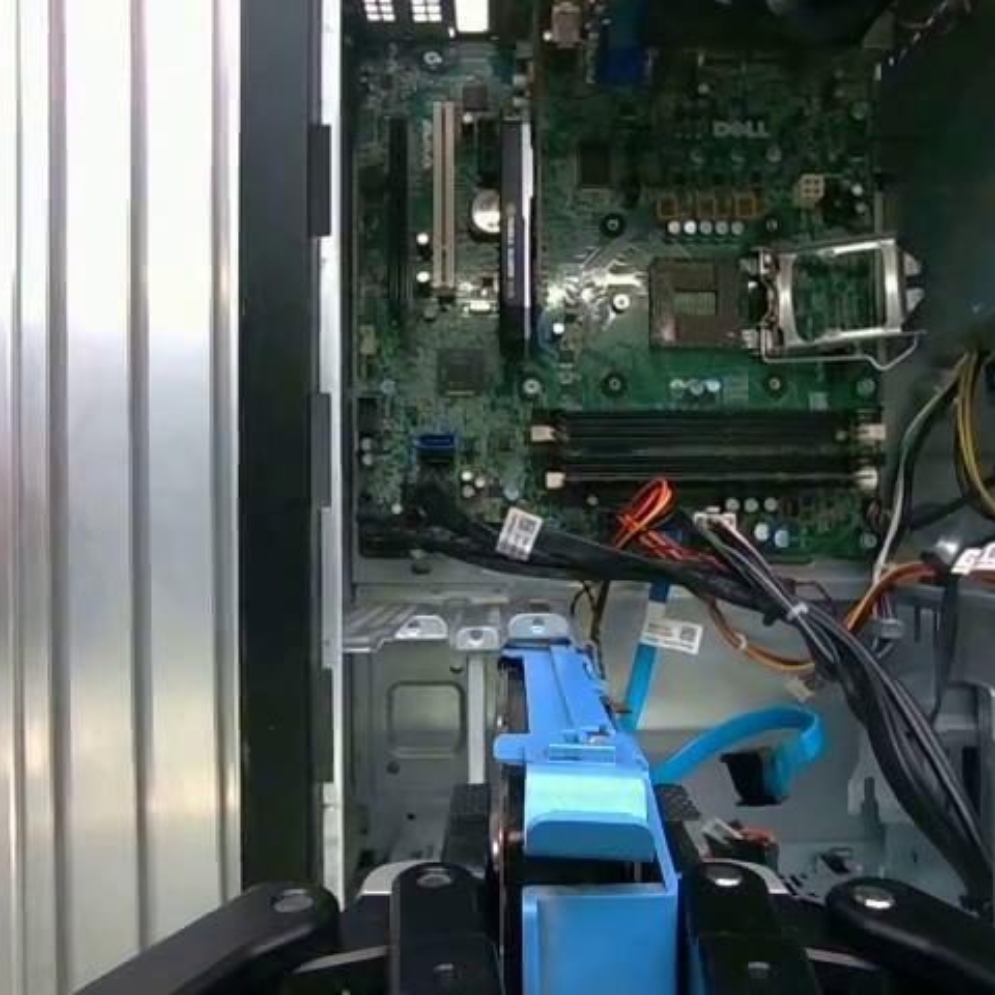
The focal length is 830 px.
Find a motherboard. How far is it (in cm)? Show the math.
Pixel: (569, 206)
Edges: (614, 507), (623, 51)
Span in pixels = √((623 - 614)² + (507 - 51)²) = 456 px
True span ≈ 20.9 cm
Depth = focal length × true span / span in pixels = 830 × 20.9 / 456 = 38.0 cm
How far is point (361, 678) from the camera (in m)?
0.393
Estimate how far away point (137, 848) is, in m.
0.395
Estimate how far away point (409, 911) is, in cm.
10.1
